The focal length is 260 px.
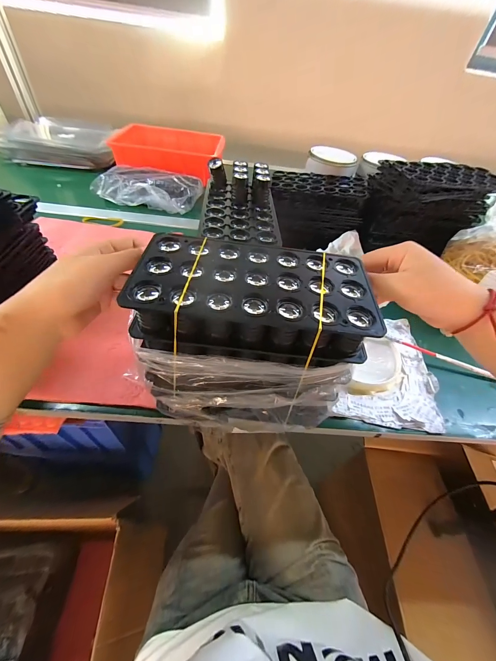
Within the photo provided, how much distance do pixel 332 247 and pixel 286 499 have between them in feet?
1.58

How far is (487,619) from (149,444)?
940mm

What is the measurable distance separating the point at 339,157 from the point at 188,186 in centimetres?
34.8

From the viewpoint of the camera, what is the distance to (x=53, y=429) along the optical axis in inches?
19.62

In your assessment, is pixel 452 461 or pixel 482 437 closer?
pixel 482 437

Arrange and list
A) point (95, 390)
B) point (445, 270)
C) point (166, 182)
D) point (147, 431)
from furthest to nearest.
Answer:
point (147, 431), point (166, 182), point (95, 390), point (445, 270)

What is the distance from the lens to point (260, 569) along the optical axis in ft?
1.47

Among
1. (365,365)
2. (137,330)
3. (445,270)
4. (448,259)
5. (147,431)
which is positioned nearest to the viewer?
(137,330)

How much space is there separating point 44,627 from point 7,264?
0.91m

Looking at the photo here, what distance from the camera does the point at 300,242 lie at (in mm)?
554

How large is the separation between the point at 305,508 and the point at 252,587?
0.457 feet

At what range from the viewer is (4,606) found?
627mm

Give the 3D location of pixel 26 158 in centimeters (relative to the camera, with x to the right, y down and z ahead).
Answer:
(-61.6, -47.9, 73.8)

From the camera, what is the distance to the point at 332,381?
24.0 centimetres

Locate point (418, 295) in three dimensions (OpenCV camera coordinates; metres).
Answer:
(0.161, -0.034, 0.251)

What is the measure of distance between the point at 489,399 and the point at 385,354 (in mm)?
148

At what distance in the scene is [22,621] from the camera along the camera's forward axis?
615mm

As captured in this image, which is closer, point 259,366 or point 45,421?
point 259,366

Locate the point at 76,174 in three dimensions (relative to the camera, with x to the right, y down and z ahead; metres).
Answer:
(-0.521, -0.475, 0.804)

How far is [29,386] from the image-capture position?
22.3cm

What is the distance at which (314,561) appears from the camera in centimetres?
42.7

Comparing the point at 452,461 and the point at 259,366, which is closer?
the point at 259,366

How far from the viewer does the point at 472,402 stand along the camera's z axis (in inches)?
14.68
